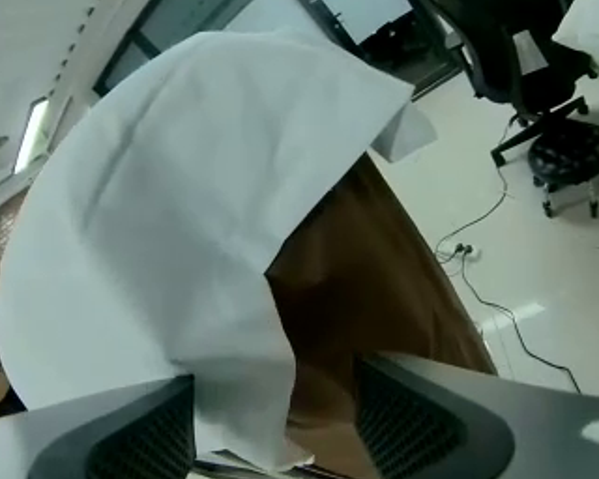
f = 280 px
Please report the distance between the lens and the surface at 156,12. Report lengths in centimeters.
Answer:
The camera is 227.5 centimeters from the surface at 156,12.
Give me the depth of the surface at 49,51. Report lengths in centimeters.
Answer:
Around 184.3 centimeters.
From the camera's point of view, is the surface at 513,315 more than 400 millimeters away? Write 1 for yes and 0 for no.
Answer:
1
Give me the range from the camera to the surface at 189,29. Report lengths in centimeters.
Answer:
I'd estimate 240.6 centimeters.
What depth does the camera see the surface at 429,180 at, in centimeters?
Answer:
Maybe 168.7 centimeters.
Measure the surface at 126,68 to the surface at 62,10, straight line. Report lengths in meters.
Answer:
Straight line: 1.165 meters.
